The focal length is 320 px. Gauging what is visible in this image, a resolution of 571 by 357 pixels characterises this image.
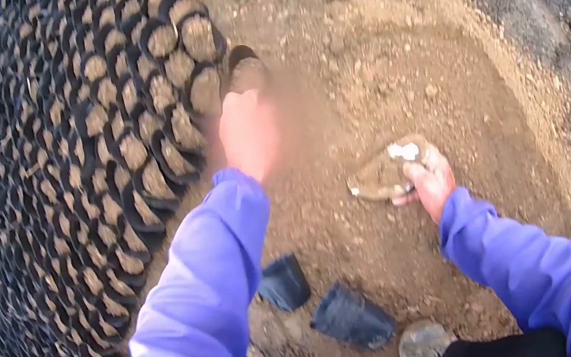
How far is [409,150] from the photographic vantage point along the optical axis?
17.99 inches

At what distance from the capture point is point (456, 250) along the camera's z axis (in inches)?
15.12

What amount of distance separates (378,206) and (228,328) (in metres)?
0.289

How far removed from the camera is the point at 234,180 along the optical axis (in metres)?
0.355

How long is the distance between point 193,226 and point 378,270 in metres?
0.298

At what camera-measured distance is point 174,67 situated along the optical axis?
487 mm

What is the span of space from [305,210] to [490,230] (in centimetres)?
28.3

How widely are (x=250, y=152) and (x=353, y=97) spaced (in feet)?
0.649

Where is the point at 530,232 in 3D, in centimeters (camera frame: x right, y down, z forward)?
(30.3, 7.6, 31.2)

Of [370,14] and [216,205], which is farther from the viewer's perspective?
[370,14]

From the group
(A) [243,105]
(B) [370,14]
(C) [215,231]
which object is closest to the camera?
(C) [215,231]

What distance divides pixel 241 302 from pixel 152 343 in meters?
0.110

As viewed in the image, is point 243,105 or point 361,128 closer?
point 243,105

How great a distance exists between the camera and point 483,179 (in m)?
0.438

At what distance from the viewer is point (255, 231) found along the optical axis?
1.164ft

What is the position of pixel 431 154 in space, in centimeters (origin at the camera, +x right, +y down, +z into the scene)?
(21.1, -3.1, 43.1)

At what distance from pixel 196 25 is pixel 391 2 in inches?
12.57

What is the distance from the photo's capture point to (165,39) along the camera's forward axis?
0.476m

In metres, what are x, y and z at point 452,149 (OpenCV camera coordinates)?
(0.267, -0.040, 0.466)

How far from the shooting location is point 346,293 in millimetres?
471

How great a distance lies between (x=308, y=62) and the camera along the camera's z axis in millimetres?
484

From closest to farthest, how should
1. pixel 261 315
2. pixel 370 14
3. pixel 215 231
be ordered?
1. pixel 215 231
2. pixel 370 14
3. pixel 261 315

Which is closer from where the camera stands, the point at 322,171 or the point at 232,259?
the point at 232,259
